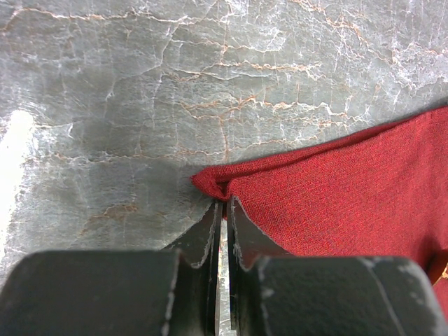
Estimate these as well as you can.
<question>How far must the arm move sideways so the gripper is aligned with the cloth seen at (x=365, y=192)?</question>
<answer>Right by 107 mm.</answer>
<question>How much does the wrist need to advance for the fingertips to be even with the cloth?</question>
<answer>38 mm.</answer>
